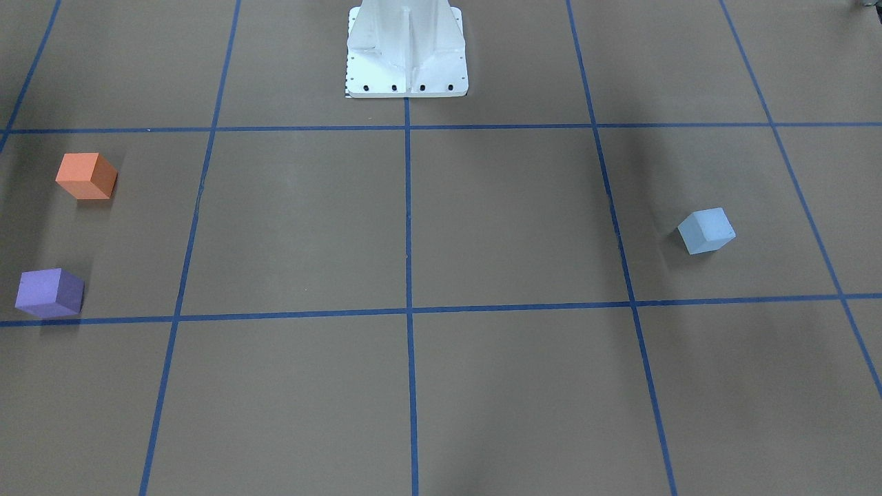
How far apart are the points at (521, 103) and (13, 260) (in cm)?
100.9
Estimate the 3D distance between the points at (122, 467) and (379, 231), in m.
0.54
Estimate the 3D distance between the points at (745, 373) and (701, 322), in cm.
10.6
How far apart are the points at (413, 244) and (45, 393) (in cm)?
63.4
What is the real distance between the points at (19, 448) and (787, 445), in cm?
120.1
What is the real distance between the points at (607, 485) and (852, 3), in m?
1.35
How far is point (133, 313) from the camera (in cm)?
81.1
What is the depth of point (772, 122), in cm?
105.9
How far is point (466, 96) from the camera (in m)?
1.04
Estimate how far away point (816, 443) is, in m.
0.78
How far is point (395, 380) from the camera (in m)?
0.79
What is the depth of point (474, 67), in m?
1.07
